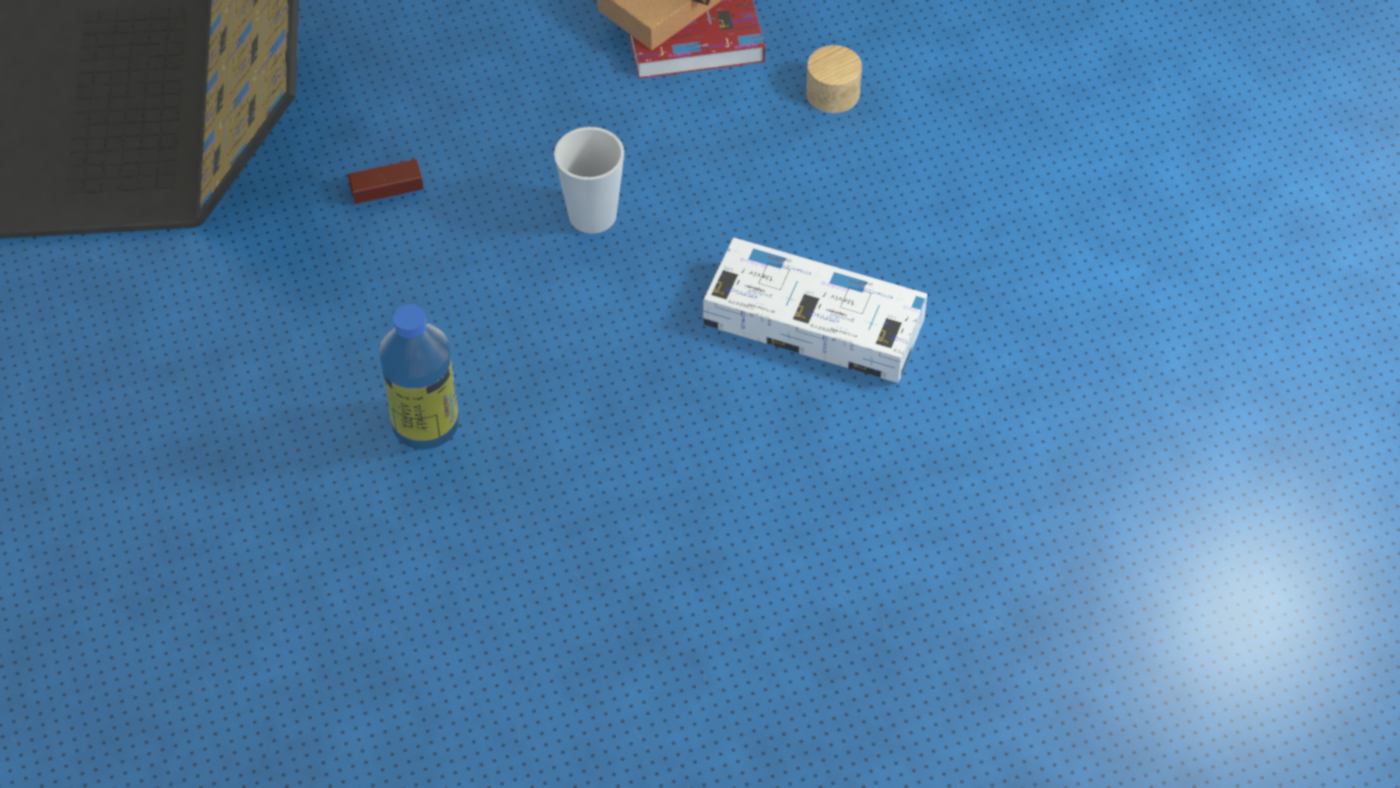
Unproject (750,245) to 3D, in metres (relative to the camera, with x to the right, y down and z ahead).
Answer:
(0.051, -0.149, 2.521)

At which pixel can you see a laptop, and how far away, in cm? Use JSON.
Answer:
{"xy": [135, 108], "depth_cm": 267.0}

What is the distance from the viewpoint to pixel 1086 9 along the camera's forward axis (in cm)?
277.3

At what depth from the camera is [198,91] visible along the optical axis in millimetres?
2685

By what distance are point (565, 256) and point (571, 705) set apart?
522mm

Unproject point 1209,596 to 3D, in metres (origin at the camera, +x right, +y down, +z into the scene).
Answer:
(0.474, 0.188, 2.329)

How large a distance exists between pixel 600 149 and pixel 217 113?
410 mm

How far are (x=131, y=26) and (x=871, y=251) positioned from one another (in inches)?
33.66

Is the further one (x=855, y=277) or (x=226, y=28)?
(x=226, y=28)

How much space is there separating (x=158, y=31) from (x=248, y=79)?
23.4 cm

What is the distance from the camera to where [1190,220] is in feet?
8.52

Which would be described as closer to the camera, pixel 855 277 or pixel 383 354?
pixel 383 354

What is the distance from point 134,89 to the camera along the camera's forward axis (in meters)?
2.69

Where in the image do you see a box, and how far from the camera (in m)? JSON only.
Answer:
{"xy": [815, 309], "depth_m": 2.473}

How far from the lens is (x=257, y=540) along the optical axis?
2.37 meters

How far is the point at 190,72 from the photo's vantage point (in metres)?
2.70

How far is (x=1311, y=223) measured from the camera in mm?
2593

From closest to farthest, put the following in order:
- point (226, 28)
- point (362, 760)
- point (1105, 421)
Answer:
point (362, 760) → point (1105, 421) → point (226, 28)

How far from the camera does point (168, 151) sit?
2.63 meters
